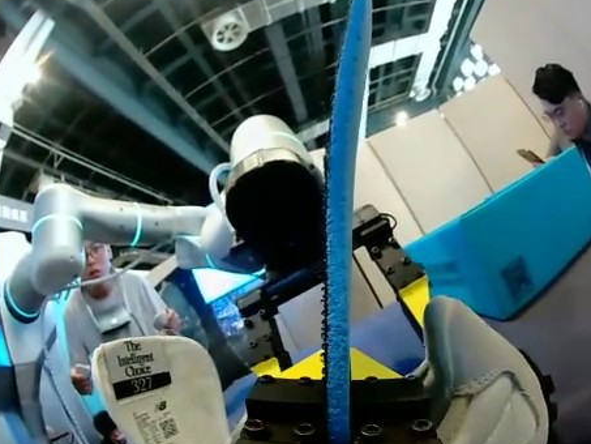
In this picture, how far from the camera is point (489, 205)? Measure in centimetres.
27 cm.
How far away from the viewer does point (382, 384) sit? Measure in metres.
Approximately 0.07 m.
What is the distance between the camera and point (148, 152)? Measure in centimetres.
495 cm.
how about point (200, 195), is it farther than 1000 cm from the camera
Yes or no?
no
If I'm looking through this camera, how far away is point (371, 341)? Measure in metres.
Around 0.52 m.
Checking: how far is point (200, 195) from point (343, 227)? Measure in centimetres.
roughly 708 cm
